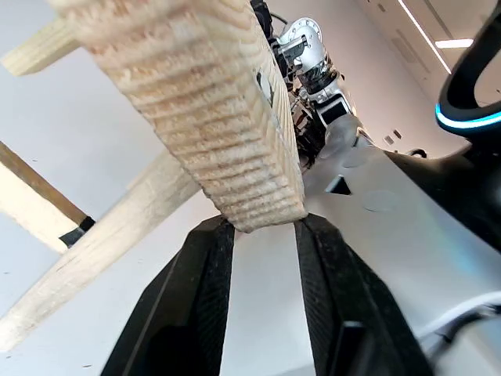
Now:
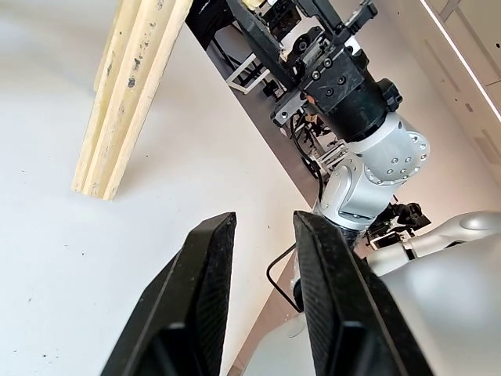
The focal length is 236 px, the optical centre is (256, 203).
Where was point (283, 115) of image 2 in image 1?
moved
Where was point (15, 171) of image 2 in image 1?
out of view
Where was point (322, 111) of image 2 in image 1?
moved
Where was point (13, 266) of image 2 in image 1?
out of view
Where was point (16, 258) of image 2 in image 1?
out of view
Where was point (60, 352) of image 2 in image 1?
[25, 350]
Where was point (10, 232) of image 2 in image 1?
out of view
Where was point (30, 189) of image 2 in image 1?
out of view
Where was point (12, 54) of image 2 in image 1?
out of view
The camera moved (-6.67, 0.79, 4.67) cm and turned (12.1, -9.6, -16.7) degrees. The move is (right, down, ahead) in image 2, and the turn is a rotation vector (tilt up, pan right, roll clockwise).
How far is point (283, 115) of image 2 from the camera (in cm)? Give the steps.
Same point in image 1: it moved, so can't triangulate
Depth ≈ 21.1 cm
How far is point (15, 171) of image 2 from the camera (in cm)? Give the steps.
Same point in image 1: out of view, so can't triangulate
Depth ≈ 19.9 cm
